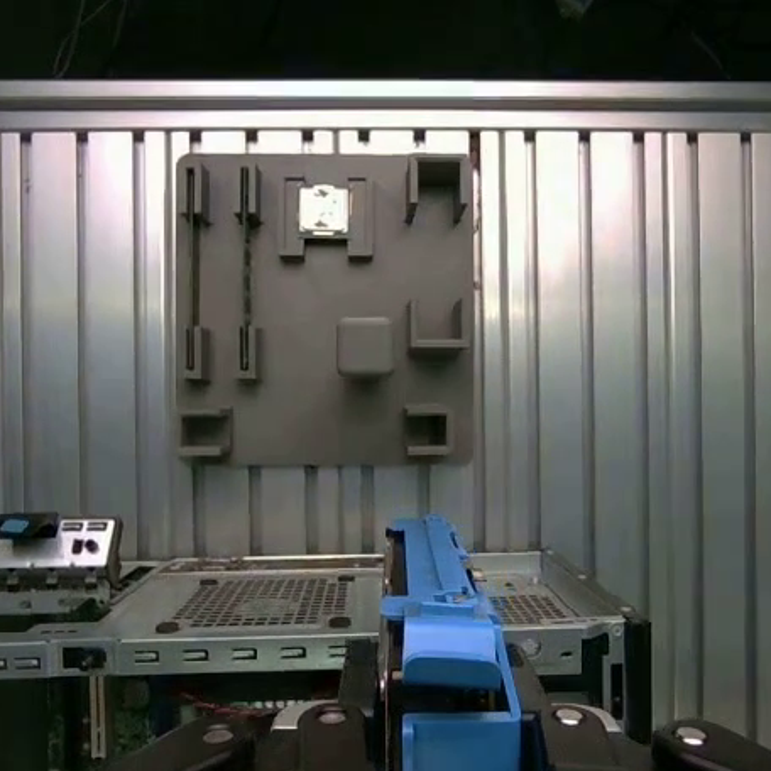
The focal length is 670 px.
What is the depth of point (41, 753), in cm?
44.0
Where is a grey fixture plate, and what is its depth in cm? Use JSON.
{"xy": [327, 389], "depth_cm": 46.9}
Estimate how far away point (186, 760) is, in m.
0.095
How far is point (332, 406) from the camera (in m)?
0.469
